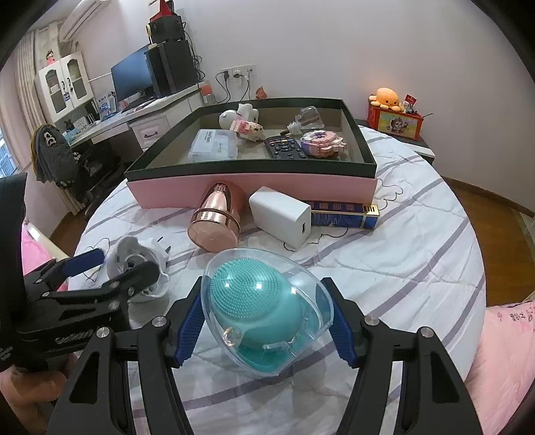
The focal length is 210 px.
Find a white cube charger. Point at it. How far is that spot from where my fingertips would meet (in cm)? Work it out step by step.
Where the fingertips would meet: pixel (265, 286), depth ≈ 12.9 cm
White cube charger: pixel (283, 216), depth ≈ 15.9 cm
Forward = object depth - fingertip depth = 15.9 - 12.9 = 3.0 cm
Right of the fingertips ≈ 1.4 cm
Down from the fingertips ≈ -4.6 cm
Total distance = √(forward² + right² + down²) = √(3.0² + 1.4² + (-4.6)²) = 5.7 cm
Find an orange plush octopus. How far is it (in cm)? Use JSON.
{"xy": [387, 98], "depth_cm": 82.0}
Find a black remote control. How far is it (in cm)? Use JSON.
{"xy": [281, 147], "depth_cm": 26.1}
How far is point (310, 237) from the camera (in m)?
0.182
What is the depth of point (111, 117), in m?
1.299
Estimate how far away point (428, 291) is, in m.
0.124
